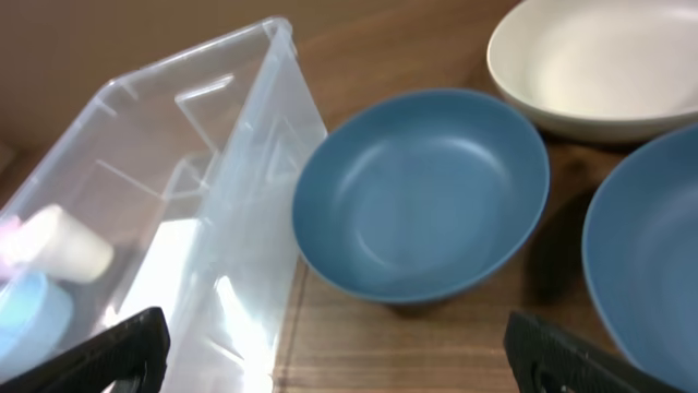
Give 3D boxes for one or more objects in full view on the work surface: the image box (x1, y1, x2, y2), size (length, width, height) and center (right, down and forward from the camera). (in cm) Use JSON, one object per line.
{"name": "blue bowl", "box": [292, 90, 550, 303], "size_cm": [19.6, 18.0, 4.2], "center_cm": [5.4, -0.8, 30.3]}

